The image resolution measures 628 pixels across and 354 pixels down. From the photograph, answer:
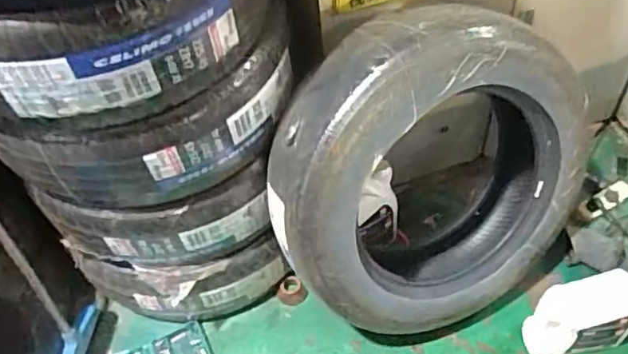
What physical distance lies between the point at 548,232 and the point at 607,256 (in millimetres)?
248

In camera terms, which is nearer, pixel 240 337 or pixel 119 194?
pixel 119 194

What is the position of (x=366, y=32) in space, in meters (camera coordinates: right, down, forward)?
(0.102, -0.264, 1.137)

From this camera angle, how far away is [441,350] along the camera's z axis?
1.409m

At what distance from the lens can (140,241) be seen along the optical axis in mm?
1234

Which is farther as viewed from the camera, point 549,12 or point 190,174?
point 549,12

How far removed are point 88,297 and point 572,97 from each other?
3.931 ft

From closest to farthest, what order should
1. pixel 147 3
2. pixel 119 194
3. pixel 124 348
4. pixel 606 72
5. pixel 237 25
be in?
pixel 147 3
pixel 237 25
pixel 119 194
pixel 124 348
pixel 606 72

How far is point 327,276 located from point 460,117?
61.2 cm

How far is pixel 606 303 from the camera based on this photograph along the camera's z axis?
3.993 feet

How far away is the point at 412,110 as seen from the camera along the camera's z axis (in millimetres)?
1048

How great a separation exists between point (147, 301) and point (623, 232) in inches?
48.45

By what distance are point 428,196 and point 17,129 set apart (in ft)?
3.396

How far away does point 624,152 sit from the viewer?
67.69 inches

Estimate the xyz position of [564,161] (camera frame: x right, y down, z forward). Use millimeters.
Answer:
(553, -35, 1281)

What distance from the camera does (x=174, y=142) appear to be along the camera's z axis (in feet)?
3.442

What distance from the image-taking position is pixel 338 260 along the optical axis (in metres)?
1.145

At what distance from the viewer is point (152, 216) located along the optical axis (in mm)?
1189

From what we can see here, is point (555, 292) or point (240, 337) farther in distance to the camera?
point (240, 337)

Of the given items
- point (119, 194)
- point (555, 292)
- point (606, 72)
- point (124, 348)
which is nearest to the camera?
point (119, 194)

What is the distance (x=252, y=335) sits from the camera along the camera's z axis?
1.489 metres

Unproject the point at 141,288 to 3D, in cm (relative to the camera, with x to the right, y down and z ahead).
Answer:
(-37.9, 25.3, 138.2)

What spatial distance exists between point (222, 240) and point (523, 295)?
75.8cm
